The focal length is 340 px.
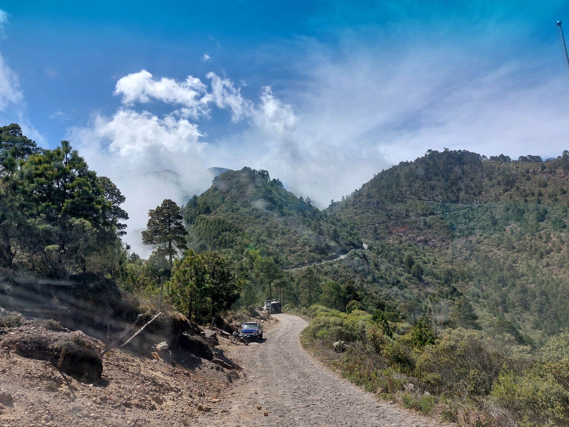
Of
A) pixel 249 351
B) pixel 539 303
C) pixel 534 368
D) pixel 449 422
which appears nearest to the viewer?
pixel 534 368

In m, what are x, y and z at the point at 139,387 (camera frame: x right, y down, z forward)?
(-3.70, 4.45, 8.77)

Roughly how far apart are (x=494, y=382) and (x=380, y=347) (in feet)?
27.5

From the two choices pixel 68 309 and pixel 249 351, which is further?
pixel 249 351

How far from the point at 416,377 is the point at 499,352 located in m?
3.60

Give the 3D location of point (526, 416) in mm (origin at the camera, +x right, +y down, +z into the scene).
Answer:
(4402, 3699, 6069)

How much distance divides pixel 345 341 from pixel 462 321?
36023 millimetres

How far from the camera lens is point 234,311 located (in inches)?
1556

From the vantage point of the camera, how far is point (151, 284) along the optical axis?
23.6 m

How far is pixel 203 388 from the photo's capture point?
446 inches

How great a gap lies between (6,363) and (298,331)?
27.9 meters

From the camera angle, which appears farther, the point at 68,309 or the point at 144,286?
the point at 144,286

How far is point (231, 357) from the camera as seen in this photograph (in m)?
18.5

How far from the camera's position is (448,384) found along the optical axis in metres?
9.54

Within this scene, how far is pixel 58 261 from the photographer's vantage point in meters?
13.1

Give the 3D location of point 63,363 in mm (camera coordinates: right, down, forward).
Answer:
(-4853, 3318, 7615)

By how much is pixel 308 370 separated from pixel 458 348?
26.5 ft

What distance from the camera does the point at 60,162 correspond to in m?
15.0

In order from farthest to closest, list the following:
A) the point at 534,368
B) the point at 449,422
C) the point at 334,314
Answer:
the point at 334,314 > the point at 449,422 > the point at 534,368

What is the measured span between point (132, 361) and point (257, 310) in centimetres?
4165

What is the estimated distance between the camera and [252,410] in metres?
9.65

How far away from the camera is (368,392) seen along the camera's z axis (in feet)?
37.2

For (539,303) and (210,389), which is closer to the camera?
(210,389)
